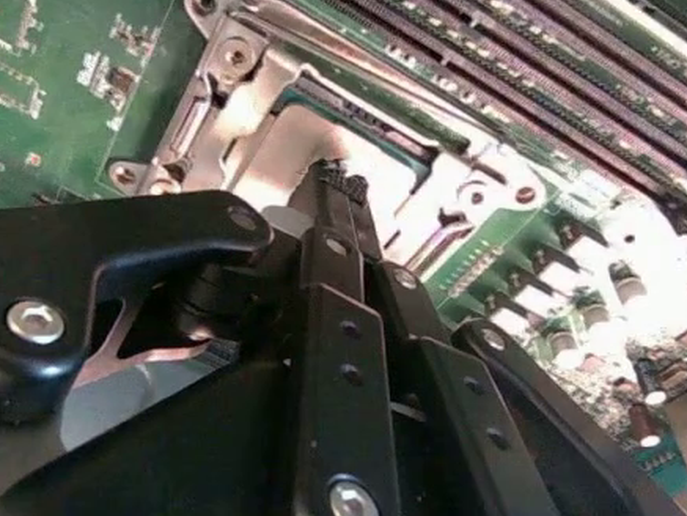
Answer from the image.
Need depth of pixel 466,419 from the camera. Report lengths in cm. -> 8.6 centimetres.
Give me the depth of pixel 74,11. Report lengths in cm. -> 14.4 centimetres.
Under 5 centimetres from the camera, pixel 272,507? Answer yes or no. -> No.
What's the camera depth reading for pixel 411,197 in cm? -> 16.3 centimetres.
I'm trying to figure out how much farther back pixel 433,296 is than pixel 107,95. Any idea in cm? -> 3.4 centimetres.
